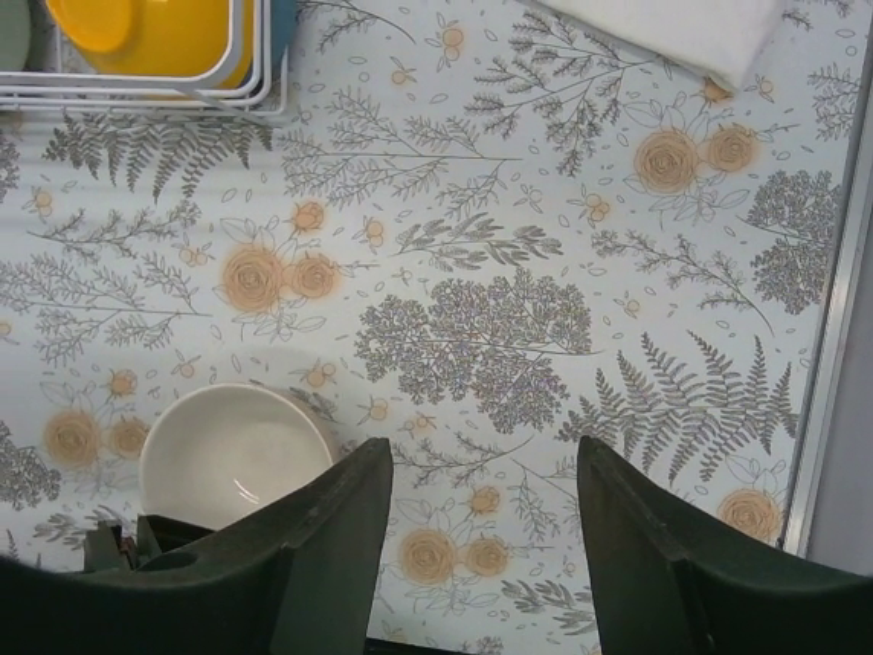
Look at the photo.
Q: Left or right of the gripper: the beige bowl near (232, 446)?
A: left
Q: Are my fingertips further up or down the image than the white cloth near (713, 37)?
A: down
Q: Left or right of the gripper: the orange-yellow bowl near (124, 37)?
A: left
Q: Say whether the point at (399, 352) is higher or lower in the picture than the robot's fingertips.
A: higher
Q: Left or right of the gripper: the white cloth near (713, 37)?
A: right
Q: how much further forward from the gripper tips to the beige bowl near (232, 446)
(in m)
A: 0.14 m
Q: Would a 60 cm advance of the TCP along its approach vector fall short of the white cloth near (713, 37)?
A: no
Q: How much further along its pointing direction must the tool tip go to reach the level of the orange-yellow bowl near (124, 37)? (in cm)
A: 24 cm
